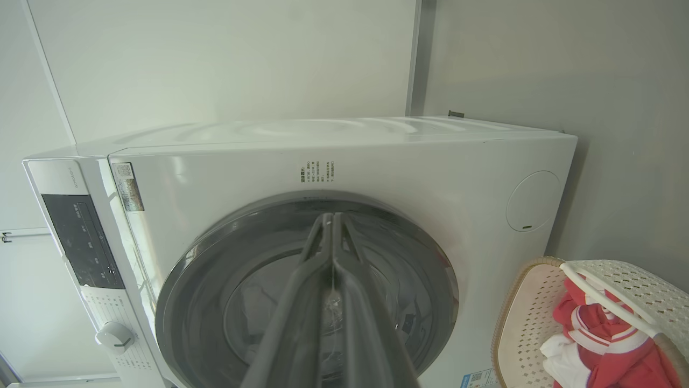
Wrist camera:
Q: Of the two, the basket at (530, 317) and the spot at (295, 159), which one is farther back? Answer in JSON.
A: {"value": "basket at (530, 317)"}
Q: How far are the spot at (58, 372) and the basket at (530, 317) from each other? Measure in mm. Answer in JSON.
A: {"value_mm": 1989}
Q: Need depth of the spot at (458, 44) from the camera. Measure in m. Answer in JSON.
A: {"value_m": 0.793}
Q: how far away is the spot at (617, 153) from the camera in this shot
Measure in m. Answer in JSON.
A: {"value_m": 0.395}
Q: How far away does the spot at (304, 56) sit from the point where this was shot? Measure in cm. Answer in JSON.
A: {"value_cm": 88.8}
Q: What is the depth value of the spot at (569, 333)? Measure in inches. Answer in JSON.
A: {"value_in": 15.7}
